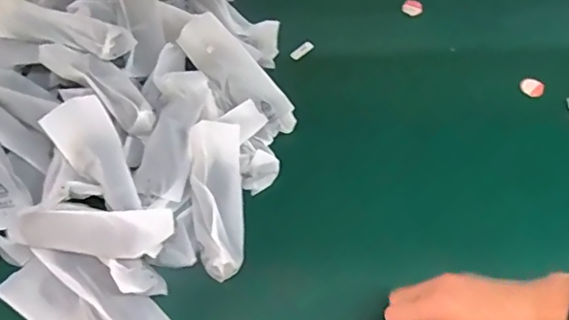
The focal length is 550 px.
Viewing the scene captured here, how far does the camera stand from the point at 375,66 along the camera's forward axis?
660 millimetres

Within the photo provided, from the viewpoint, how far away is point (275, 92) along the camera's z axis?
58.4 cm

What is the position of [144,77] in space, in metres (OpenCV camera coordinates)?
(-0.153, -0.090, 0.600)

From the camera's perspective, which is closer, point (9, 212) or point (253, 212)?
point (9, 212)

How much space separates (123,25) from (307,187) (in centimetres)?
29.1

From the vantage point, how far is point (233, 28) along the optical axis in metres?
0.632

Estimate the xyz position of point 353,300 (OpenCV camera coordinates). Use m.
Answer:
(0.087, 0.178, 0.692)

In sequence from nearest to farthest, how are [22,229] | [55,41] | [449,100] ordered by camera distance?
[22,229]
[55,41]
[449,100]

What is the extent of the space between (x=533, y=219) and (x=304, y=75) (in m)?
0.318

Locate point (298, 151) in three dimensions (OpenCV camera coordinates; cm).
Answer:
(1.7, -1.1, 69.1)

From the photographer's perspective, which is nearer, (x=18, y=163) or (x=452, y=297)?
(x=452, y=297)

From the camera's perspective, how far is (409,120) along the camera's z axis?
2.199 feet

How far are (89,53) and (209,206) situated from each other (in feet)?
0.693

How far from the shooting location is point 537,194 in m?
0.630

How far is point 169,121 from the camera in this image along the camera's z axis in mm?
550

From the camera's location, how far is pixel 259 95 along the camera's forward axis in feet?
1.910

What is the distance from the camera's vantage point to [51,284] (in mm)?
505

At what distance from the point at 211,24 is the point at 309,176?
0.229 meters

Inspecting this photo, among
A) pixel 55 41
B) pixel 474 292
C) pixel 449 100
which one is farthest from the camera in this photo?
pixel 449 100

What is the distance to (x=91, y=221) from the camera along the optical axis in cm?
48.1

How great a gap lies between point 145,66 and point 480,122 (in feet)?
1.282

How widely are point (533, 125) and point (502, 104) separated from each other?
0.041 meters
